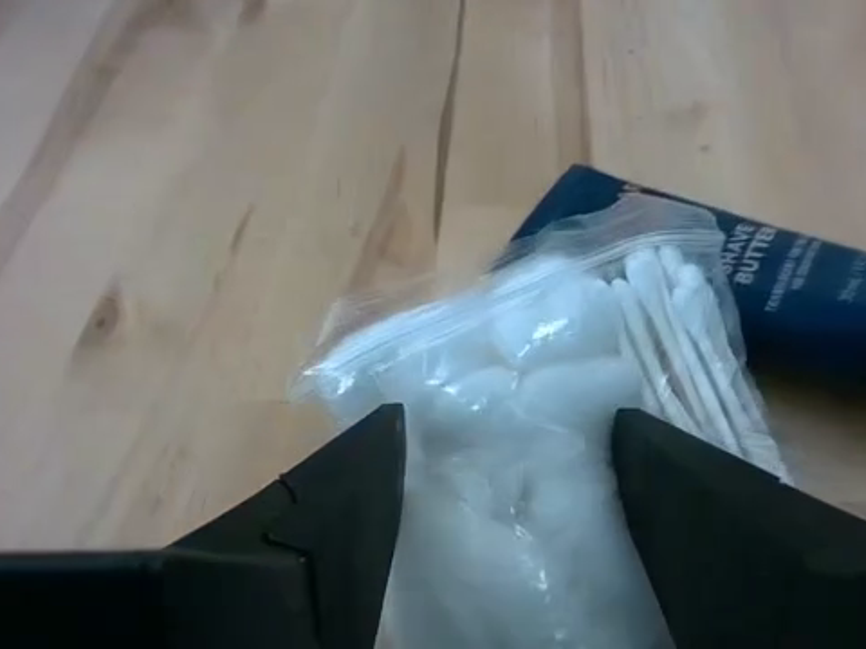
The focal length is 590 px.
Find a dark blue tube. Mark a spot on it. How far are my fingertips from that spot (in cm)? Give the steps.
Where the fingertips would meet: at (512, 431), depth ~ 11.0 cm
Dark blue tube: at (814, 309), depth ~ 11.6 cm
Forward = object depth - fingertip depth = 11.6 - 11.0 = 0.6 cm
Right of the fingertips ~ 6.1 cm
Down from the fingertips ~ -2.3 cm
Total distance = sqrt(forward**2 + right**2 + down**2) = sqrt(0.6**2 + 6.1**2 + (-2.3)**2) = 6.5 cm
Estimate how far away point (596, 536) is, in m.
0.10
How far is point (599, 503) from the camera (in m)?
0.10
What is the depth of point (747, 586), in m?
0.07
